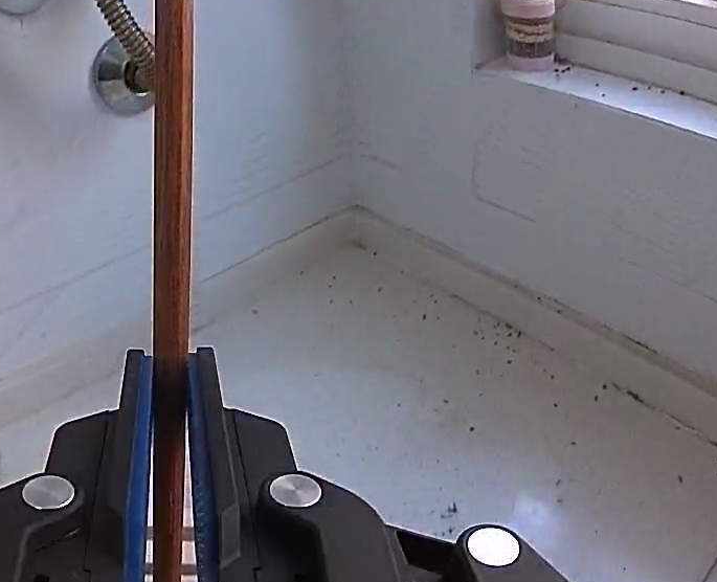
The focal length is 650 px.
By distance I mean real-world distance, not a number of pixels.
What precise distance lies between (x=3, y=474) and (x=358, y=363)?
30.2 centimetres

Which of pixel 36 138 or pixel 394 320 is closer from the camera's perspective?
pixel 36 138

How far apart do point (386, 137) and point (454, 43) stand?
135 millimetres

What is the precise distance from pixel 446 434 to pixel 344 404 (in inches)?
3.37

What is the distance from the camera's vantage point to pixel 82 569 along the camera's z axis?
6.7 centimetres

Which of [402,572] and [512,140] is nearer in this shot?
[402,572]

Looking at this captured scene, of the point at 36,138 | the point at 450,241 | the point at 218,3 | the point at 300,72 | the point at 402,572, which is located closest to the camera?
the point at 402,572

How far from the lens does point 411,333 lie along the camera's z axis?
0.572 m

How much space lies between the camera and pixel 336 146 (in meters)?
0.631

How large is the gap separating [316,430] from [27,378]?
0.243 meters

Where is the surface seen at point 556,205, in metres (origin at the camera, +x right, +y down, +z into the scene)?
(0.162, -0.063, 0.500)

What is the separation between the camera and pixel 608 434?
466 mm

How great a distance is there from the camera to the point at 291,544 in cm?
7.8

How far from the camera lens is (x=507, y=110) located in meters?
0.490

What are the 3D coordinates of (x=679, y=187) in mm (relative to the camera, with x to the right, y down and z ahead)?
(231, -61, 409)

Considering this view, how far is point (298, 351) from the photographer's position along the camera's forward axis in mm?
558

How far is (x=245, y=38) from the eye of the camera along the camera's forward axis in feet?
1.648

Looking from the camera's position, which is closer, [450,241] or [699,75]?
[699,75]

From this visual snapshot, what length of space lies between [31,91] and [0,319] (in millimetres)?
185

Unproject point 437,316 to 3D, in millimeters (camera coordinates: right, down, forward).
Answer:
(73, 24, 591)

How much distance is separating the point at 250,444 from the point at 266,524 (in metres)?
0.017

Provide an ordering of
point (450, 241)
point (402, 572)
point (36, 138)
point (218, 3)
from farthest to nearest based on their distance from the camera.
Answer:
point (450, 241) → point (218, 3) → point (36, 138) → point (402, 572)

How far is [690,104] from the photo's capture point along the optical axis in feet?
1.361
